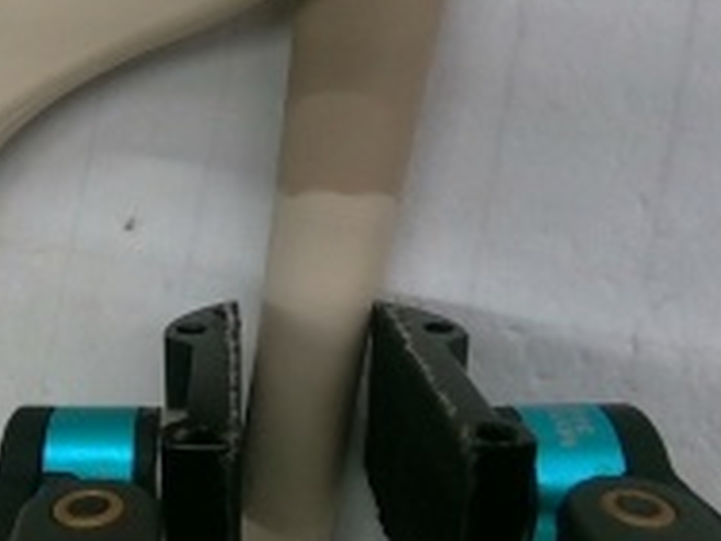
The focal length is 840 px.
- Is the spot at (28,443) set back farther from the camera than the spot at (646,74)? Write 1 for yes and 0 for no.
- 0
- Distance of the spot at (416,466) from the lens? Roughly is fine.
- The depth is 8 cm.
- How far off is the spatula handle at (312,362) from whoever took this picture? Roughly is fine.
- Approximately 9 cm.
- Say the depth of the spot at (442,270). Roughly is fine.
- The spot at (442,270) sits about 11 cm away.
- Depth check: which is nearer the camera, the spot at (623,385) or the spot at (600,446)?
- the spot at (600,446)
